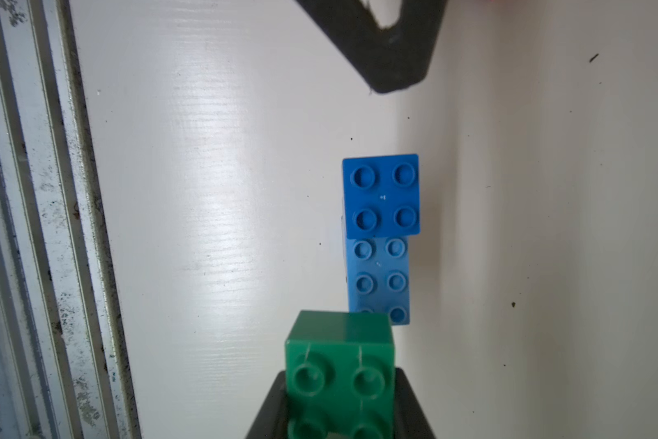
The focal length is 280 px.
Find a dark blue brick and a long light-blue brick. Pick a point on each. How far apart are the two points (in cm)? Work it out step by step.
Dark blue brick: pixel (381, 194), depth ≈ 11.2 cm
Long light-blue brick: pixel (381, 276), depth ≈ 12.0 cm
Offset across the image ≈ 3.2 cm
Depth offset = 12.0 - 11.2 = 0.8 cm
Distance = √(offset across the image² + depth offset²) = √(3.2² + 0.8²) = 3.3 cm
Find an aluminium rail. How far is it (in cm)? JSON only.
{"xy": [20, 246], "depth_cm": 20.9}
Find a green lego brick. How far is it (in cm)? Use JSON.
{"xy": [340, 371], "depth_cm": 7.9}
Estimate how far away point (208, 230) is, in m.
0.211
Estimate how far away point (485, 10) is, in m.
0.192
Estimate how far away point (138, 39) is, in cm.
19.1
